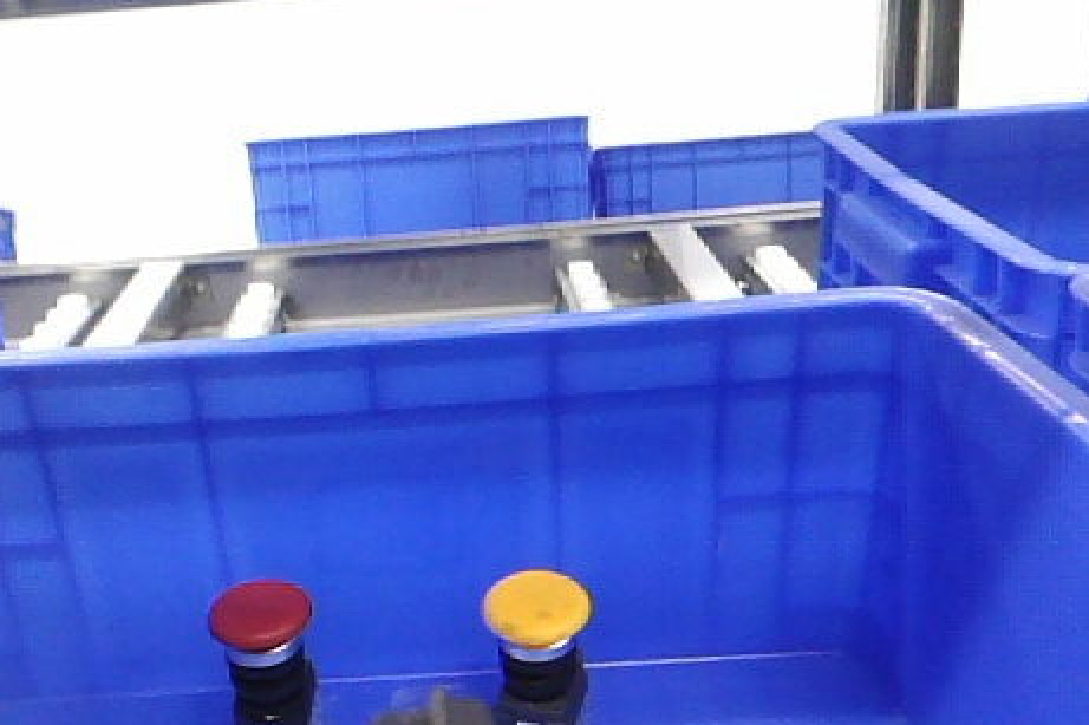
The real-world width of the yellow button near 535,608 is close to 4 cm.
